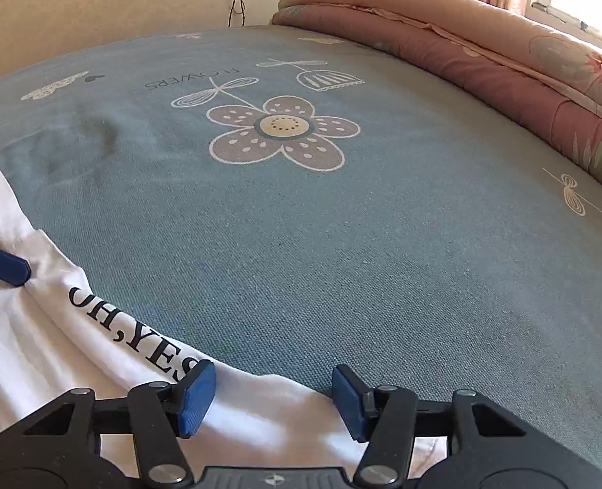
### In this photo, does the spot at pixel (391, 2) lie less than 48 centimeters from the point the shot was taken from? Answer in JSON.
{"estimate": false}

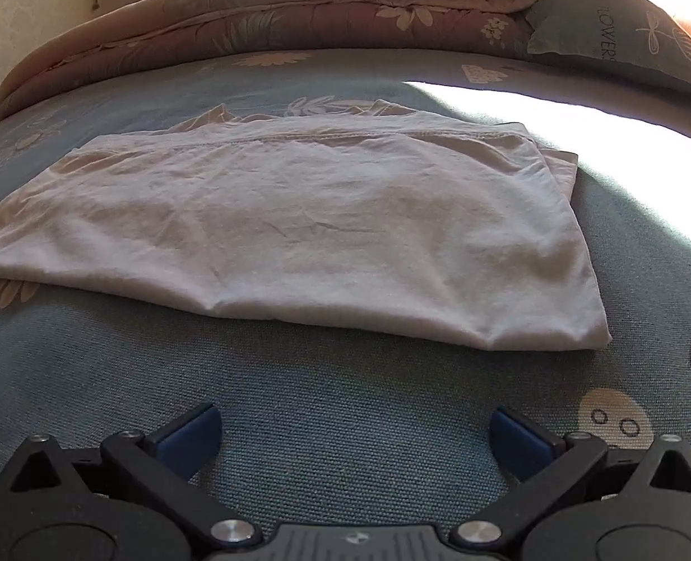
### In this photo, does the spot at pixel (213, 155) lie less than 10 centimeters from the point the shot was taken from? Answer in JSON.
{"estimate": false}

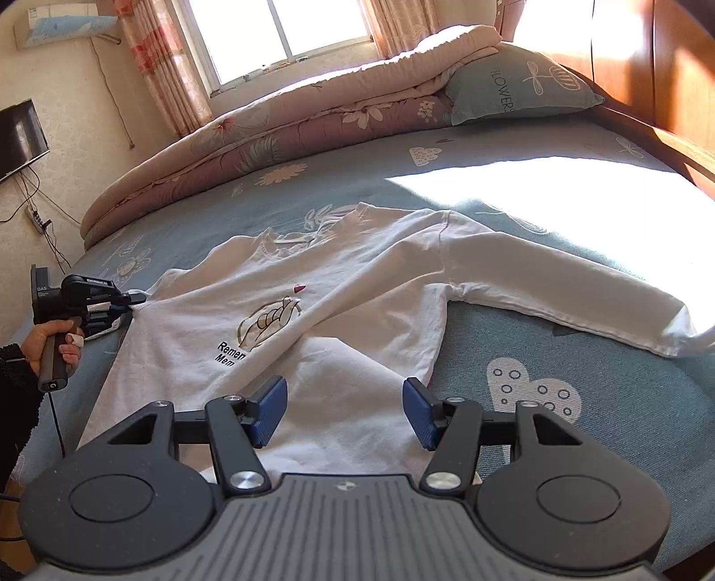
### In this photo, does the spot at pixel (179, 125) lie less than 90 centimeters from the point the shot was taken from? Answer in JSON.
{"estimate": false}

